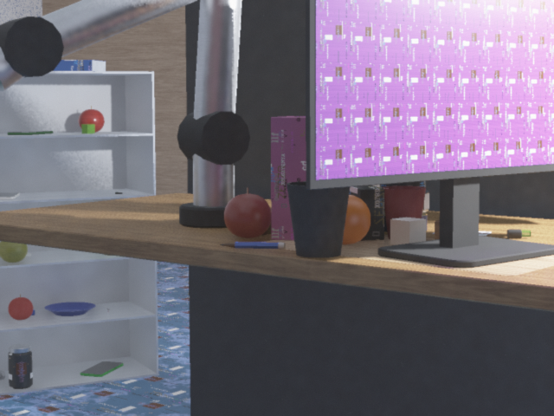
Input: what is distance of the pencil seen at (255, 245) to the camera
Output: 1.56 m
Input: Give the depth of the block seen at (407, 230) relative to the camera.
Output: 1.58 m
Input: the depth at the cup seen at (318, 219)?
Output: 1.46 m
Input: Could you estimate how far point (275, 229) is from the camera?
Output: 1.66 m
